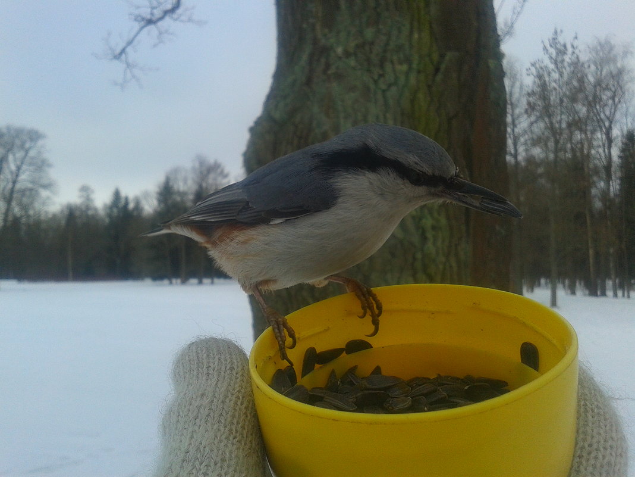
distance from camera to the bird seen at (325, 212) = 22 centimeters
